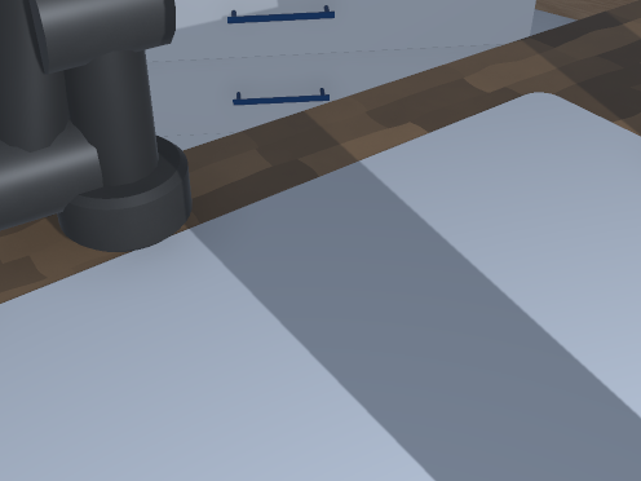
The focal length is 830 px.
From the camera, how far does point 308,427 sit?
34.7 cm

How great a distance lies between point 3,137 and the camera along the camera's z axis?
39.3cm

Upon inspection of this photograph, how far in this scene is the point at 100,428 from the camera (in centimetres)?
34.3

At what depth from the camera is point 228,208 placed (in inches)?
18.48

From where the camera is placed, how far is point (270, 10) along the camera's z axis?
1308mm
